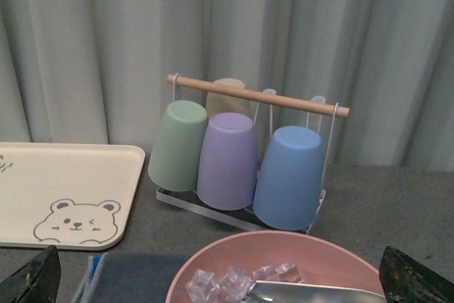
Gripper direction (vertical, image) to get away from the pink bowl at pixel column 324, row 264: up.
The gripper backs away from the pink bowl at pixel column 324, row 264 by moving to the left.
